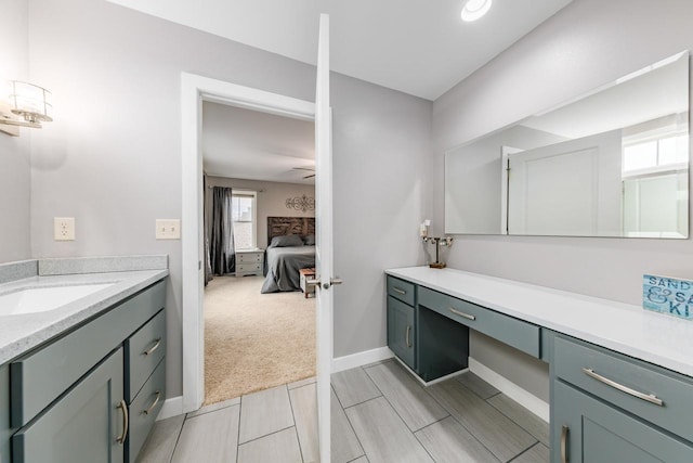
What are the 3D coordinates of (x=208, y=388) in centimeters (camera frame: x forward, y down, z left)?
(164, 110, 97)

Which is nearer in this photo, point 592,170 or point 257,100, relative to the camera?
point 592,170

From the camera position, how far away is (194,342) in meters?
1.45

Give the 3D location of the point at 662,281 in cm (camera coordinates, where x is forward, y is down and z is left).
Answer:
(95, 20, -128)

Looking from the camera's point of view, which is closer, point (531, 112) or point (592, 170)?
point (592, 170)

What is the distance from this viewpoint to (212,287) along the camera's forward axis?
4.46 m

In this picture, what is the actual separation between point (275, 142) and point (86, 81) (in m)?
2.31

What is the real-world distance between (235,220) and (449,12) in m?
5.92

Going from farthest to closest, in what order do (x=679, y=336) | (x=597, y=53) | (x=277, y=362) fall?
(x=277, y=362) > (x=597, y=53) > (x=679, y=336)

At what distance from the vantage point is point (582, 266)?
123 cm

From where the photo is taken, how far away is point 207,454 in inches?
46.2

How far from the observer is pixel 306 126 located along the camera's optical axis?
117 inches

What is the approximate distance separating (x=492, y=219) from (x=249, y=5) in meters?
2.04

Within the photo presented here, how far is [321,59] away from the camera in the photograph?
39.9 inches

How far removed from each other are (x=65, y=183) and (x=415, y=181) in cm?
232

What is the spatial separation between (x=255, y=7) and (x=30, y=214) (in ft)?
5.34

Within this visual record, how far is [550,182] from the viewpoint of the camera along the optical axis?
1.39 metres

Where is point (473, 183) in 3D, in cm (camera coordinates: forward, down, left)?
(186, -38, -101)

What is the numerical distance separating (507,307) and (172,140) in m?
2.02

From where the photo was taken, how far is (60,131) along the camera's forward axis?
1.23m

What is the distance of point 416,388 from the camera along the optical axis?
1.64m

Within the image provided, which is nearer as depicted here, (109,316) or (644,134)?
(109,316)

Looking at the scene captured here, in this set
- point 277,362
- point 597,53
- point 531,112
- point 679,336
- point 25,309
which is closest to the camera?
point 679,336
